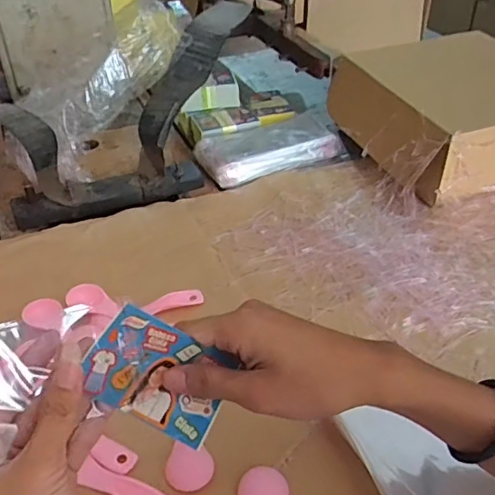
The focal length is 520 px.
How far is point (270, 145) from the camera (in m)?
0.737
